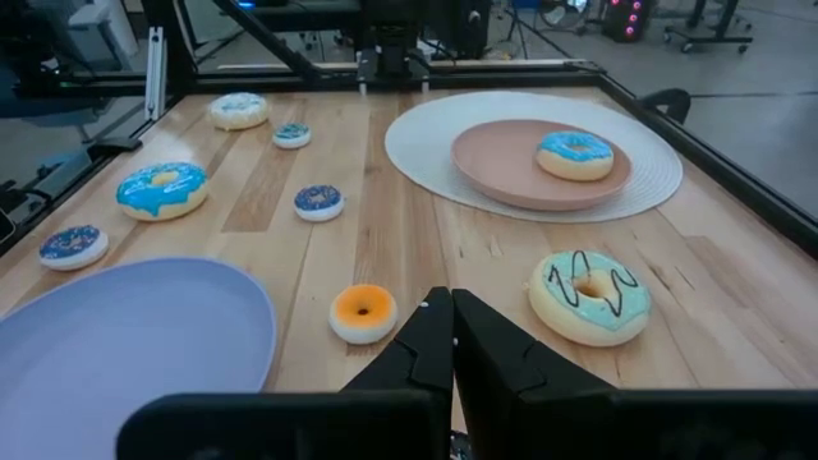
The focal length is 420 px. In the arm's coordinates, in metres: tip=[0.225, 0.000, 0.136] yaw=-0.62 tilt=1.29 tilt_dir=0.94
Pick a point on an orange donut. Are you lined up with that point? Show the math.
Orange donut: at (362, 311)
Going straight down, the gripper lands: below the picture
Error right in the picture: about -0.040 m
Error up in the picture: about 0.131 m
Picture right, in the arm's axes = (cos(yaw), sin(yaw)) = (cos(-0.62), sin(-0.62)) = (0.814, -0.581)
Picture up, in the arm's axes = (-sin(yaw), cos(yaw)) = (0.581, 0.814)
Move = error right * picture right + error up * picture up = -0.040 * (0.814, -0.581) + 0.131 * (0.581, 0.814) = (0.044, 0.130) m
Target = tip + move = (0.225, 0.000) + (0.044, 0.130) = (0.269, 0.130) m
Distance to move = sqrt(0.044^2 + 0.130^2) = 0.137 m
Lined up (within 0.02 m)? 0.137 >= 0.02, so no
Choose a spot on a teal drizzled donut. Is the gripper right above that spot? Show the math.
Teal drizzled donut: at (588, 293)
Going straight down, the gripper lands: below the picture
Error right in the picture: about 0.125 m
Error up in the picture: about 0.141 m
Picture right, in the arm's axes = (cos(yaw), sin(yaw)) = (cos(-0.62), sin(-0.62)) = (0.814, -0.581)
Picture up, in the arm's axes = (-sin(yaw), cos(yaw)) = (0.581, 0.814)
Move = error right * picture right + error up * picture up = 0.125 * (0.814, -0.581) + 0.141 * (0.581, 0.814) = (0.184, 0.042) m
Target = tip + move = (0.225, 0.000) + (0.184, 0.042) = (0.409, 0.042) m
Distance to move = sqrt(0.184^2 + 0.042^2) = 0.189 m
Lined up (within 0.02 m)? 0.189 >= 0.02, so no
